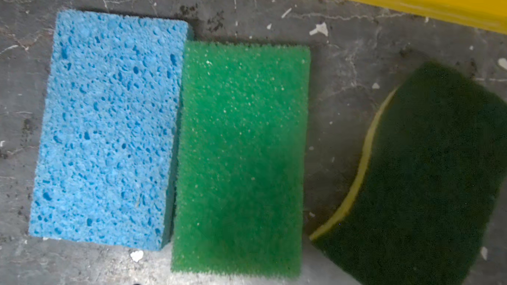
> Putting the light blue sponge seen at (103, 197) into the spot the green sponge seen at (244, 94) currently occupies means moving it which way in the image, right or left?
right
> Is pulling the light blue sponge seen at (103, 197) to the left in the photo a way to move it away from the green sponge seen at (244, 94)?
yes
